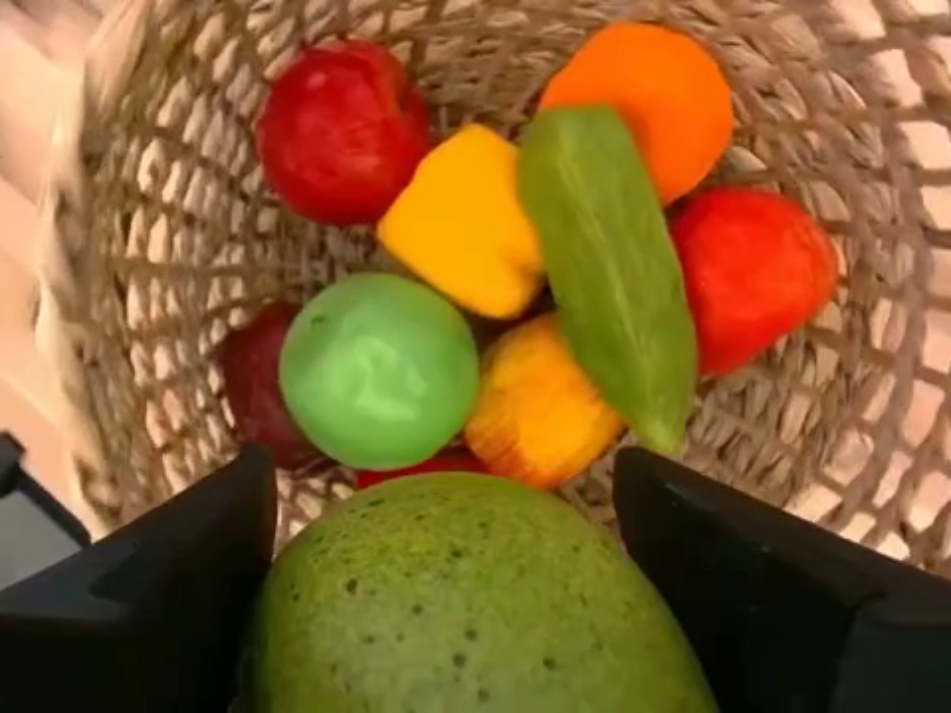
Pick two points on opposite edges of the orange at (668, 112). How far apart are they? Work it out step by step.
Real span ~ 6.6 cm
Opposite edges: (583, 46), (720, 153)
Span in the image = sqrt((720 - 583)**2 + (153 - 46)**2) = 174 px
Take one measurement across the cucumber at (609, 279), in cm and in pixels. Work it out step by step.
Real span ~ 4.4 cm
Opposite edges: (556, 297), (676, 259)
Span in the image = sqrt((676 - 556)**2 + (297 - 259)**2) = 126 px
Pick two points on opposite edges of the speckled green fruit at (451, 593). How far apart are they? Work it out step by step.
Real span ~ 5.0 cm
Opposite edges: (262, 593), (656, 593)
Span in the image = 656 - 262 = 394 px
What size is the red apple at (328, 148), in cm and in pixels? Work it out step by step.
Real span ~ 7.8 cm
Opposite edges: (287, 203), (397, 60)
Span in the image = sqrt((397 - 287)**2 + (203 - 60)**2) = 180 px
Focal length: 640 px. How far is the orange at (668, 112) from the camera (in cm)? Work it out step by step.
Distance from the camera = focal length * real span / span in the image = 640 * 6.6 / 174 = 24.3 cm
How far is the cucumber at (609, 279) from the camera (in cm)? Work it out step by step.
Distance from the camera = focal length * real span / span in the image = 640 * 4.4 / 126 = 22.3 cm
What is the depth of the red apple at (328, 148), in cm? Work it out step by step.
Distance from the camera = focal length * real span / span in the image = 640 * 7.8 / 180 = 27.7 cm
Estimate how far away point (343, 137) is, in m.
0.270
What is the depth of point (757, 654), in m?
0.072
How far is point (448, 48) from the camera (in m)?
0.307
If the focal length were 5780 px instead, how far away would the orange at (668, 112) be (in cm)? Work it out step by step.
Distance from the camera = focal length * real span / span in the image = 5780 * 6.6 / 174 = 219.2 cm
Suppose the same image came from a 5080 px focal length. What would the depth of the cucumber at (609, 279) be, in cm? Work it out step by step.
Distance from the camera = focal length * real span / span in the image = 5080 * 4.4 / 126 = 177.4 cm
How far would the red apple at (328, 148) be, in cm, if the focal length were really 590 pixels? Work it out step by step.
Distance from the camera = focal length * real span / span in the image = 590 * 7.8 / 180 = 25.6 cm
